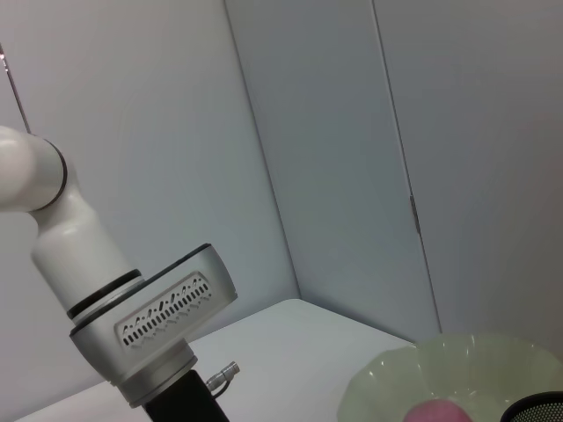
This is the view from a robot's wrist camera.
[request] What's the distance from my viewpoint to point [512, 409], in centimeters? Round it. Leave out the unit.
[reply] 37
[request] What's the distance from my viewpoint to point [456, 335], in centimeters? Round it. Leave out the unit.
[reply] 63
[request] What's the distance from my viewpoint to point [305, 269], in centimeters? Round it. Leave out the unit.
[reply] 94
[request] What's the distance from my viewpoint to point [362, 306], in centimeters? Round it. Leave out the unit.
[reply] 81
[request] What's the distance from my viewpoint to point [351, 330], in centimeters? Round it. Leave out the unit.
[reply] 80
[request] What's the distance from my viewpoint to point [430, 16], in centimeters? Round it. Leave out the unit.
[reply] 51
